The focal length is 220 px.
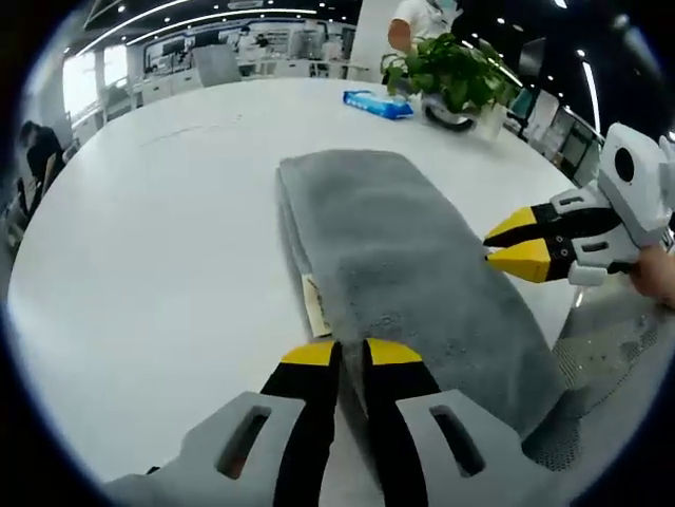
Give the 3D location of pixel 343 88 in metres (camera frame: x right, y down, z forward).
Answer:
(-0.010, -0.596, 0.691)

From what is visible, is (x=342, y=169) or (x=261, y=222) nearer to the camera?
(x=261, y=222)

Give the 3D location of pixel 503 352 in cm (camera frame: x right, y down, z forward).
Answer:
(11.4, 7.6, 11.8)

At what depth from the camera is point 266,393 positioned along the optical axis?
2.39 inches

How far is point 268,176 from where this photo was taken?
0.23 metres

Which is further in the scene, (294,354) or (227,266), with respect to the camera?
(227,266)

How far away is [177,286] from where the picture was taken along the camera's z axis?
132mm

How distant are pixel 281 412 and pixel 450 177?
35.3 centimetres

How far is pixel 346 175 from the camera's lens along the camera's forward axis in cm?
21.9

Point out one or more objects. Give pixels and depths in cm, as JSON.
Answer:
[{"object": "table", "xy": [159, 244], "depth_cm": 15.1}, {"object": "towel", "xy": [406, 264], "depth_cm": 15.6}, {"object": "packet", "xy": [377, 102], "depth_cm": 46.6}, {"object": "white desk", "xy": [159, 211], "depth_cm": 17.5}]

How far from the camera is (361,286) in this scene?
0.14 meters

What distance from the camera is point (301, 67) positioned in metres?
2.00

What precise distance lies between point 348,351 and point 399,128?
1.514ft

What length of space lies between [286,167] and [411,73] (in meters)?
0.51

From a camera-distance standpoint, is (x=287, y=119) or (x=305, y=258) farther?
(x=287, y=119)

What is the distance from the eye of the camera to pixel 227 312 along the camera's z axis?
5.14 inches

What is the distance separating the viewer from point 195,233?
0.17 metres

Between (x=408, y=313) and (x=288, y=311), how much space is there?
0.08 m
